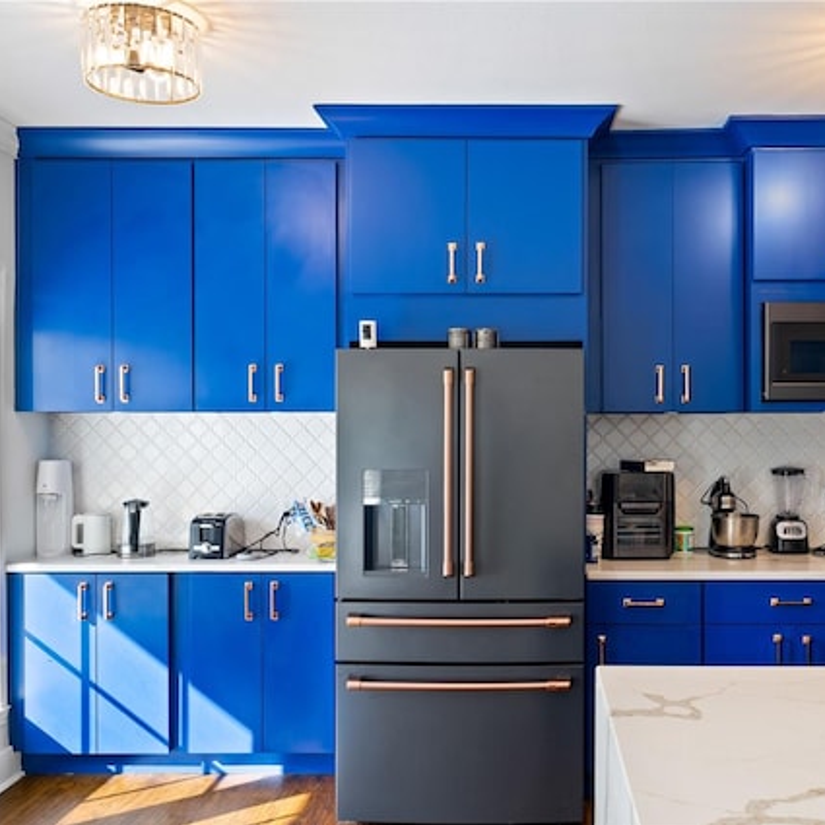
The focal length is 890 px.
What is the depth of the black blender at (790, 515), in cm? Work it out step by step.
Endpoints: (788, 465), (788, 554)
Physical size: about 36.7 cm
Apparent size = 554 - 465 = 89 px
Depth = focal length * physical size / apparent size = 890 * 36.7 / 89 = 367.0 cm
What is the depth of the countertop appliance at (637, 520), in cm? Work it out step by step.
Endpoints: (637, 471), (637, 560)
Physical size: about 34.9 cm
Apparent size = 560 - 471 = 89 px
Depth = focal length * physical size / apparent size = 890 * 34.9 / 89 = 349.0 cm
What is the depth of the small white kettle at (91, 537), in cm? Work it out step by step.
Endpoints: (71, 534), (112, 534)
Physical size: about 17.3 cm
Apparent size = 112 - 71 = 41 px
Depth = focal length * physical size / apparent size = 890 * 17.3 / 41 = 375.5 cm
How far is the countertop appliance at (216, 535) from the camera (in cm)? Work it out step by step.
Endpoints: (189, 535), (244, 535)
Physical size: about 22.4 cm
Apparent size = 244 - 189 = 55 px
Depth = focal length * physical size / apparent size = 890 * 22.4 / 55 = 362.5 cm
